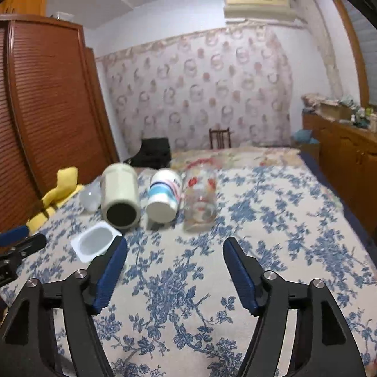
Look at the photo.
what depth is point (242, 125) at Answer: approx. 195.6 cm
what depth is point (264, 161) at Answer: approx. 112.3 cm
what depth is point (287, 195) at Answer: approx. 31.6 cm
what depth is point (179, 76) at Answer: approx. 178.7 cm
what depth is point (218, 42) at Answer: approx. 150.1 cm
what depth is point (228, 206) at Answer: approx. 32.0 cm
